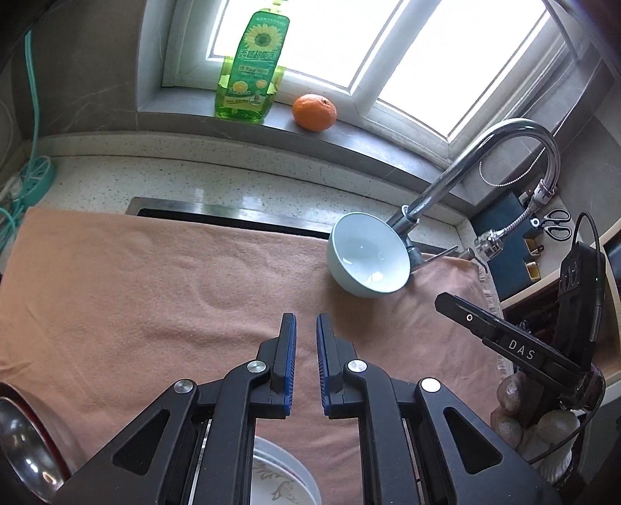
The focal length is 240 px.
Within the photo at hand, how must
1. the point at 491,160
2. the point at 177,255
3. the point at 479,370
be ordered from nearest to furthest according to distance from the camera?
the point at 177,255 < the point at 479,370 < the point at 491,160

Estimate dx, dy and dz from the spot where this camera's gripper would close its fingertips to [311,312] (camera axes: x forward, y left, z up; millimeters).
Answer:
(135, -6, -26)

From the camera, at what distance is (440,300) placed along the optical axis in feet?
0.603

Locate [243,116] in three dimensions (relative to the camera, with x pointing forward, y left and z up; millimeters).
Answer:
(314, 97, 219)

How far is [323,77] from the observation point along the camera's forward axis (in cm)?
38.2

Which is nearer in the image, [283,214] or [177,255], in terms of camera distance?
[177,255]

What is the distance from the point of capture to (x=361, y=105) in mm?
417

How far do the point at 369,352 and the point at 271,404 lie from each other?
22.9 cm

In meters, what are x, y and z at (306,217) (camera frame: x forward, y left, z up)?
(0.384, -0.001, 0.065)

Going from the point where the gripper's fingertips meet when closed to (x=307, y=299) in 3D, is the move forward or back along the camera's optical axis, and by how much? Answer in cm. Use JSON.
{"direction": "forward", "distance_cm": 14.3}

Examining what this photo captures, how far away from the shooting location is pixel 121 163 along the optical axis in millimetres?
298

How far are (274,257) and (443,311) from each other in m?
0.195

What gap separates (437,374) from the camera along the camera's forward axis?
0.284 m

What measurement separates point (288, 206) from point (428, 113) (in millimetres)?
469

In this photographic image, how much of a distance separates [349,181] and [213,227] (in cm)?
27.7

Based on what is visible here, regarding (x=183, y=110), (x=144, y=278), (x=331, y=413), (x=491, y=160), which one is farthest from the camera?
(x=491, y=160)

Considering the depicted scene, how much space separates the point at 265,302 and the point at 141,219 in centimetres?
18.5

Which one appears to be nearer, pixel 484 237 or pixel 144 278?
pixel 144 278

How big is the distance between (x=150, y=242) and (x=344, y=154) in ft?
1.116

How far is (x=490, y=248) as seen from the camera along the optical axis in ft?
1.093

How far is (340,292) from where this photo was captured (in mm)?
294

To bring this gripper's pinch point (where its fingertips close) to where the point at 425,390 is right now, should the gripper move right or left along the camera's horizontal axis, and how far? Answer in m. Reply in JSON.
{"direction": "right", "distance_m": 0.039}

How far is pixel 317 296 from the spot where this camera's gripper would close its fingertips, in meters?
0.151

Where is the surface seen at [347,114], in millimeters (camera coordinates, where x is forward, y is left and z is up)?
(430, -86, 299)

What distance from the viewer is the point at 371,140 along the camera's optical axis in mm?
443

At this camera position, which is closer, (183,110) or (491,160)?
(183,110)

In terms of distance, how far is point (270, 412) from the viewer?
0.216 feet
